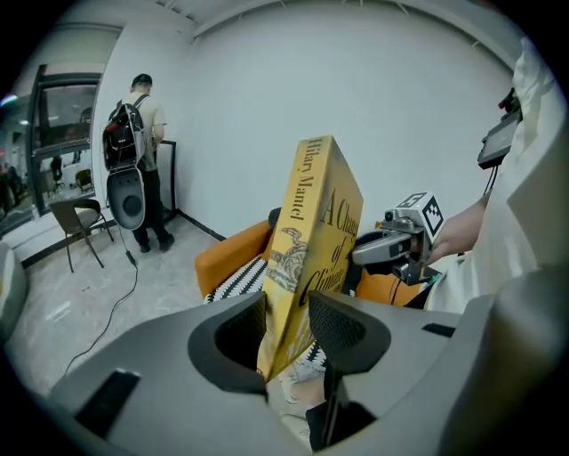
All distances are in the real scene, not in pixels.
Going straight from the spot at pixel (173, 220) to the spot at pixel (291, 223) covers 1.885 m.
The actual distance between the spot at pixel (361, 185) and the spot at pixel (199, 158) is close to 1.364 m.
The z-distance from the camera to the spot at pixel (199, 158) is 1.067 m.
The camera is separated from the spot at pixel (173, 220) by 1.382 m.
